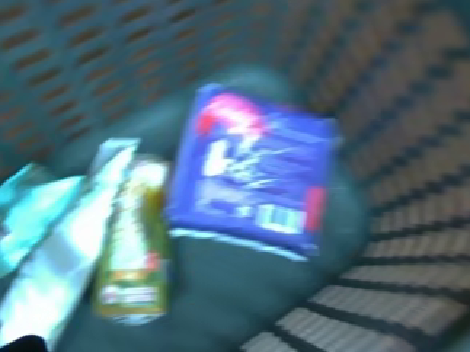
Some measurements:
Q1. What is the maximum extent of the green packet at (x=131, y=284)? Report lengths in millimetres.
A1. The length of the green packet at (x=131, y=284) is about 134 millimeters.

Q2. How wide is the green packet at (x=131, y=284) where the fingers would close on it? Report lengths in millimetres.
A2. A gripper closing on the green packet at (x=131, y=284) needs an opening of about 50 millimeters.

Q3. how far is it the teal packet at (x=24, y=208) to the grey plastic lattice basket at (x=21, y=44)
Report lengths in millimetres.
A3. Straight-line distance, the teal packet at (x=24, y=208) to the grey plastic lattice basket at (x=21, y=44): 109 millimeters.

